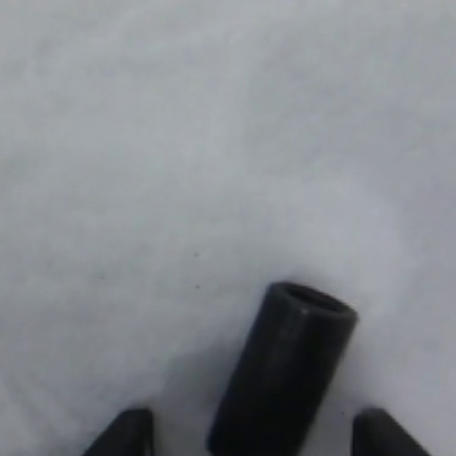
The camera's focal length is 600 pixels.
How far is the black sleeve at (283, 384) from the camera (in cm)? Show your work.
Physical span ≈ 1.8 cm
Edge pixels: (236, 365), (321, 400)
Span in pixels = √((321 − 236)² + (400 − 365)²) = 92 px
Distance = focal length × physical span / span in pixels = 600 × 1.8 / 92 = 11.7 cm
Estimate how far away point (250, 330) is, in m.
0.121
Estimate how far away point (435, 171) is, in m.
0.125
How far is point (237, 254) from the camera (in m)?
0.124
